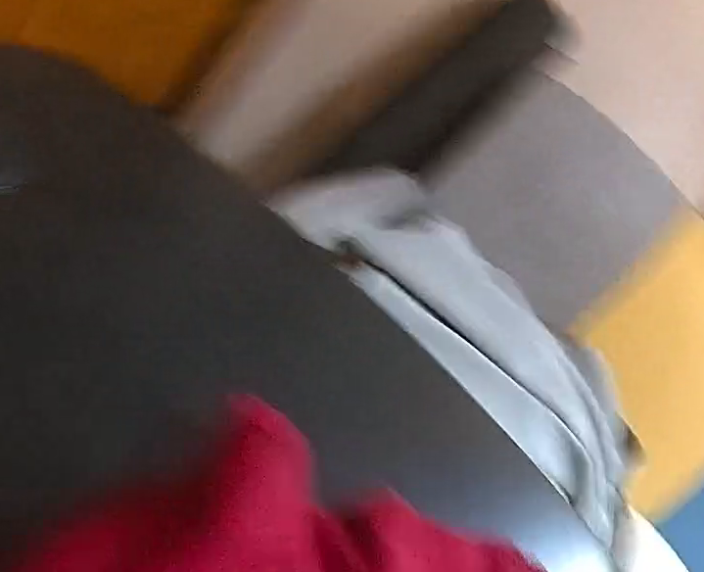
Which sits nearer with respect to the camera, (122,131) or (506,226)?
(122,131)

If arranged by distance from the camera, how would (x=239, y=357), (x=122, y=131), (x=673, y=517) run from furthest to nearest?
(x=673, y=517), (x=122, y=131), (x=239, y=357)

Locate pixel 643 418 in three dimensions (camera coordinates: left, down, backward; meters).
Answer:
(-0.555, 0.218, -1.032)

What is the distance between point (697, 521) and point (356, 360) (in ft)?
3.107

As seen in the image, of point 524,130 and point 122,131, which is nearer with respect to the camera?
point 122,131

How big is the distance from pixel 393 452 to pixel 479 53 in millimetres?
922

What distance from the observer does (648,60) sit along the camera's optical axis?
3.766 ft

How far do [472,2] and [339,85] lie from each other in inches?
14.53

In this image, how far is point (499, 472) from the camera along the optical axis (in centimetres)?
53.8

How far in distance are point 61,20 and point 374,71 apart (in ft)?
2.453

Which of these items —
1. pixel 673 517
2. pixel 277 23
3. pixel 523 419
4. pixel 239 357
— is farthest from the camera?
pixel 277 23

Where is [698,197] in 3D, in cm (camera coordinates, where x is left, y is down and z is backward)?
(-75.9, -24.3, -118.5)

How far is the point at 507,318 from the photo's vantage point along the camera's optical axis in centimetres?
91.0

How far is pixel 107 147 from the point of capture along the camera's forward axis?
1.687 ft

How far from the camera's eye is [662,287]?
102.0 centimetres

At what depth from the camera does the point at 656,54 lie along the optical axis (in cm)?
114.0

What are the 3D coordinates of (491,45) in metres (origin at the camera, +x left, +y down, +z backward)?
(-0.272, -0.485, -1.110)

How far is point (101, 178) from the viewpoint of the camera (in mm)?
468

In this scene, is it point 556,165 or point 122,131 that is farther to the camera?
point 556,165

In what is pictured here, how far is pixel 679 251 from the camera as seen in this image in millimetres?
1017

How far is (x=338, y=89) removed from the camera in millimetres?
1385

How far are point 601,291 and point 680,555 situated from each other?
0.567 metres

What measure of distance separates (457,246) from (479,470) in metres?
0.537
